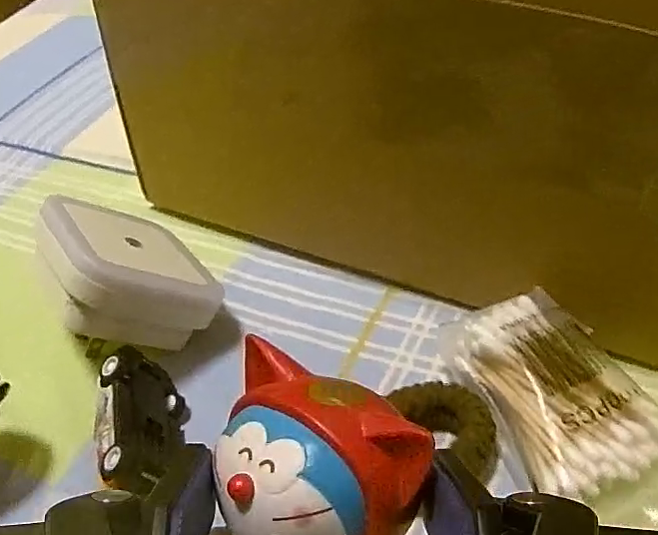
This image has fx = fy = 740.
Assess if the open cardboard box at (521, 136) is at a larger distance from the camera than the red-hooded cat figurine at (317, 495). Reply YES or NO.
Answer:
YES
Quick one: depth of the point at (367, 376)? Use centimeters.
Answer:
26.7 cm
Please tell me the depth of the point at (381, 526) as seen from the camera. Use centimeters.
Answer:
11.8 cm
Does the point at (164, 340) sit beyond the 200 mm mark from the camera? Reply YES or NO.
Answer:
YES
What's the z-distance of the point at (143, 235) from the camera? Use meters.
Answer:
0.286 m
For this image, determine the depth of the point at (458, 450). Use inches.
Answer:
8.8 in
